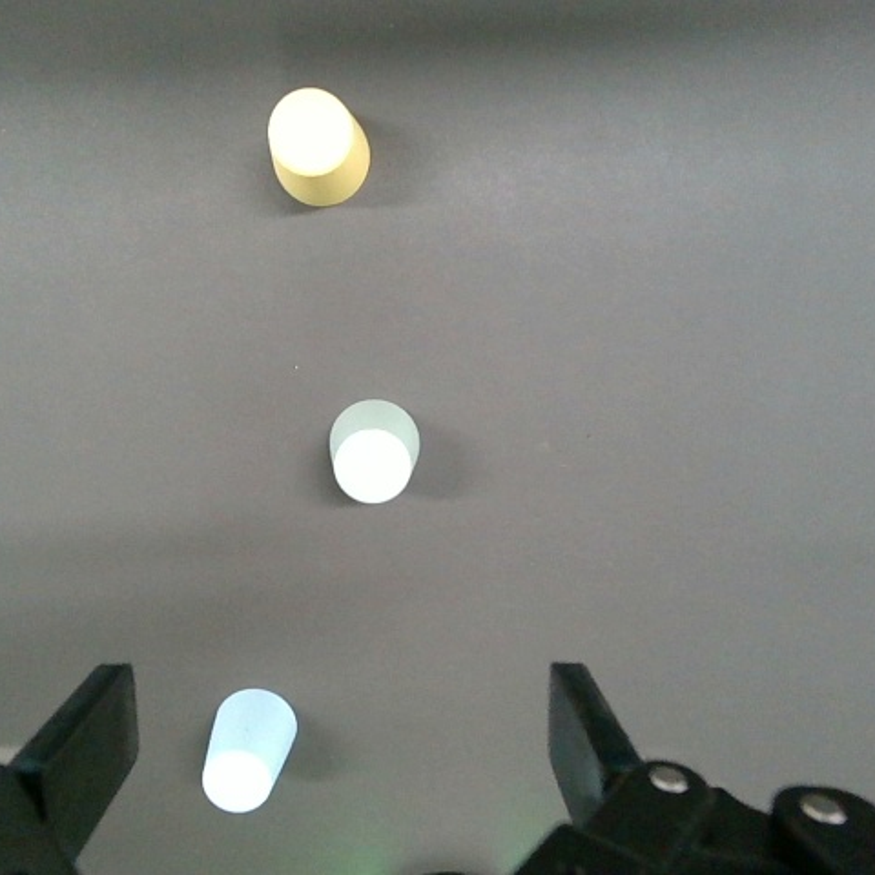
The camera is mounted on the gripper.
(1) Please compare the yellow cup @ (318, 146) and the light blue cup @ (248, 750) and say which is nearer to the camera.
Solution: For the yellow cup @ (318, 146) versus the light blue cup @ (248, 750), closer to the camera is the yellow cup.
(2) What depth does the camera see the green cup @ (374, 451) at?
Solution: The green cup @ (374, 451) sits 51.4 centimeters from the camera.
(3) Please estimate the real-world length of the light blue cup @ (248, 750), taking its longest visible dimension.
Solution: Physically, the light blue cup @ (248, 750) is about 10.7 centimeters in length.
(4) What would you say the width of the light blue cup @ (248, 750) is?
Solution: The breadth of the light blue cup @ (248, 750) is about 6.7 centimeters.
